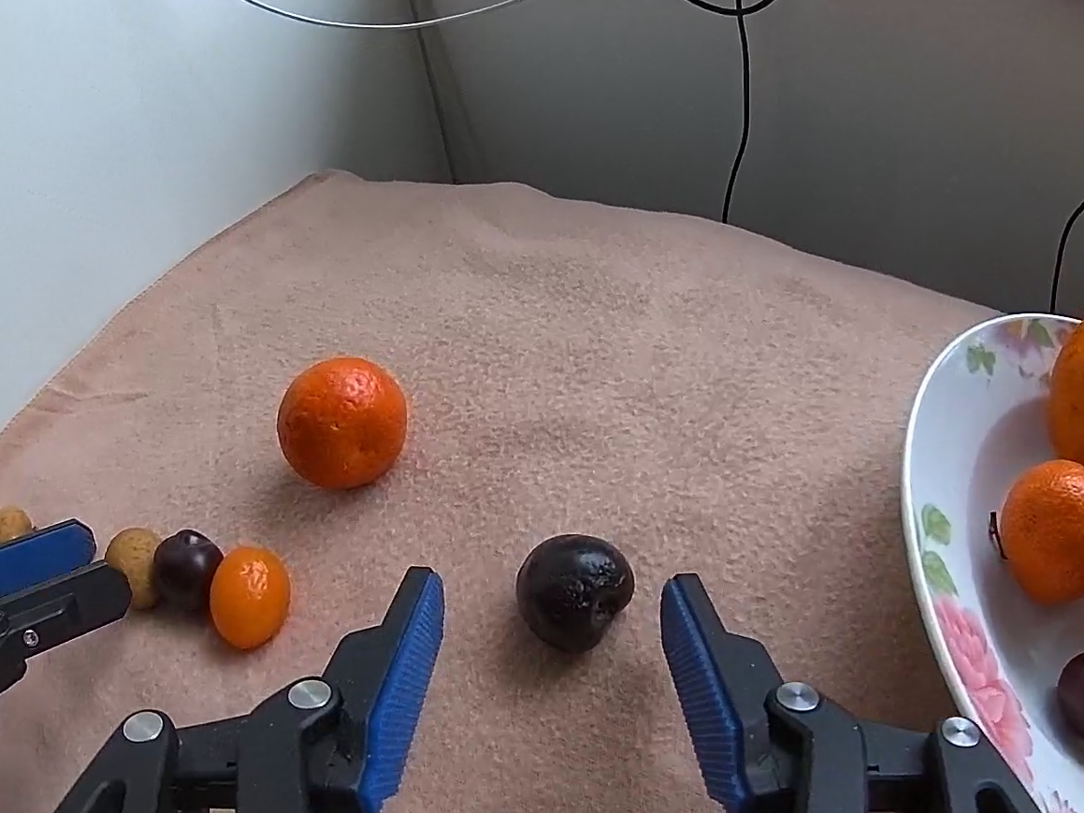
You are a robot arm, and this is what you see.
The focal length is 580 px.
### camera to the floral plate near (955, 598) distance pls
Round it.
The floral plate near (955, 598) sits about 10 centimetres away.

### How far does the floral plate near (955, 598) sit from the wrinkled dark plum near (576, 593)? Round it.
Somewhere around 8 centimetres.

